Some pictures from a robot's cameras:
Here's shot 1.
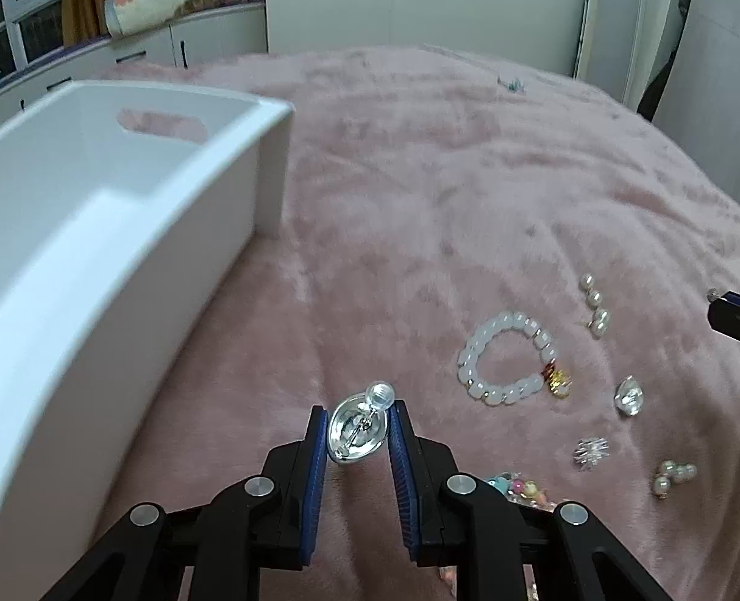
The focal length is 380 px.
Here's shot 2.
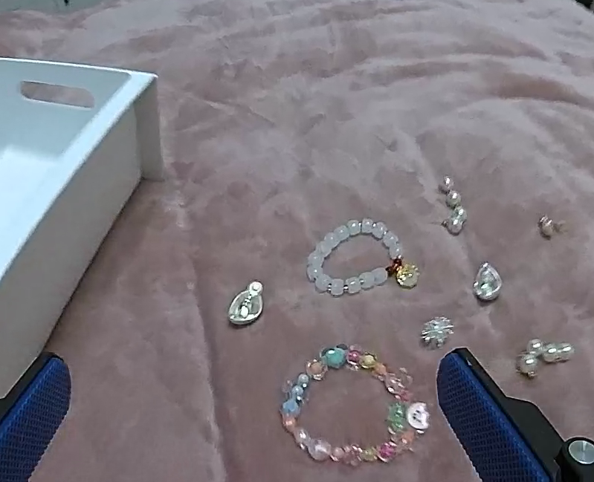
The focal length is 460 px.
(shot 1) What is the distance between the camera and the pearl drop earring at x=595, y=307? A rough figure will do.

24 cm

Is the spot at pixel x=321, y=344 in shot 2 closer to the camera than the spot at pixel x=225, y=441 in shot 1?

no

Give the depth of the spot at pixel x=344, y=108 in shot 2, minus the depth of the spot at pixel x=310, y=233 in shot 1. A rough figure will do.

17 cm

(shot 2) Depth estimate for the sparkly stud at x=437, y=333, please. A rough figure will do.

27 cm

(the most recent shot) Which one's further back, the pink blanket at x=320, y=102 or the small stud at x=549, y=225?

the pink blanket

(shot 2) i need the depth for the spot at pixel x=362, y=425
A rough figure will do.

24 cm

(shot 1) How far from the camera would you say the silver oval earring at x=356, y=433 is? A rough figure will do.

12 cm

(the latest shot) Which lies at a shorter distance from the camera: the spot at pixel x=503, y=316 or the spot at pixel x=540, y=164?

the spot at pixel x=503, y=316

